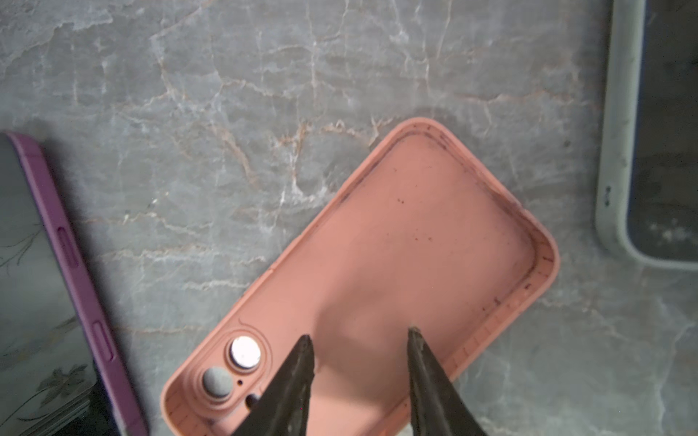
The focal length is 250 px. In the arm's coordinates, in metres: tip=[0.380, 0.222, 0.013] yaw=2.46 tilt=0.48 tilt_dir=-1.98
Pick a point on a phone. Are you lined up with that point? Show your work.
Phone: at (66, 389)
Going straight down, the gripper lands at: (357, 342)
Gap right in the picture ≈ -0.127 m
Gap up in the picture ≈ -0.023 m
Picture right, in the arm's axes = (cos(yaw), sin(yaw)) = (cos(2.46), sin(2.46)) = (-0.777, 0.630)
Picture up, in the arm's axes = (-sin(yaw), cos(yaw)) = (-0.630, -0.777)
Move = gap right × picture right + gap up × picture up = -0.127 × (-0.777, 0.630) + (-0.023) × (-0.630, -0.777) = (0.113, -0.062) m
Target = tip + move = (0.380, 0.222) + (0.113, -0.062) = (0.493, 0.160) m
Length of the move = √(0.113² + (-0.062)²) = 0.129 m
Lined up (within 0.02 m)? 0.129 ≥ 0.02, so no
